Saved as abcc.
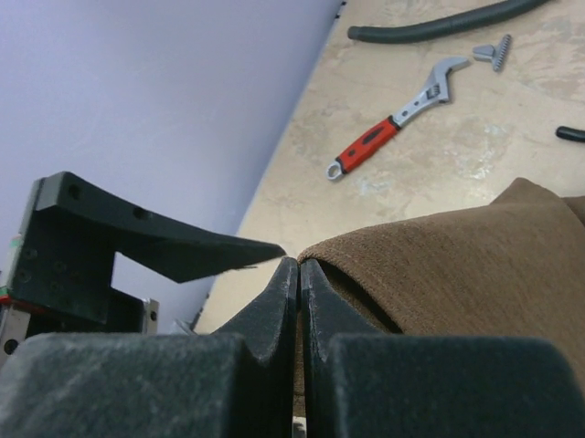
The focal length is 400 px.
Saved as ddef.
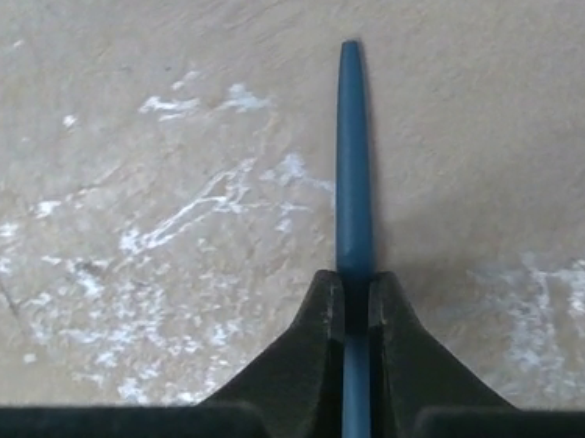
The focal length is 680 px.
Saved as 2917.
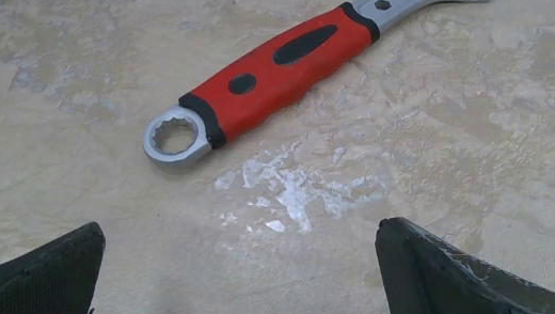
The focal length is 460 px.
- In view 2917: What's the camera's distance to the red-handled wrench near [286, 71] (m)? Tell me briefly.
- Around 0.225 metres.
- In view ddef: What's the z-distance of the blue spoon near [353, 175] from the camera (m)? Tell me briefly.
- About 0.144 metres from the camera.
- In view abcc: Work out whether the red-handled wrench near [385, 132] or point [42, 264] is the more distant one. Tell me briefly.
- The red-handled wrench near [385, 132] lies farther out.
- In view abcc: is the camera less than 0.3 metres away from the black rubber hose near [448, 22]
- no
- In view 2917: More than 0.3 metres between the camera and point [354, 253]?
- no
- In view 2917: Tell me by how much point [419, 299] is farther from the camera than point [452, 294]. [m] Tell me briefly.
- Around 0.021 metres deeper.
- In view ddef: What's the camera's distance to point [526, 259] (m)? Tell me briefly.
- The camera is 0.143 metres from point [526, 259].
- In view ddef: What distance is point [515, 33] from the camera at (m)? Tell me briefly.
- Estimated at 0.131 metres.
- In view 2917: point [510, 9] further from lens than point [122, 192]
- yes
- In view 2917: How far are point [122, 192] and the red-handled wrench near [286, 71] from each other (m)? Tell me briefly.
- Best guess: 0.097 metres.
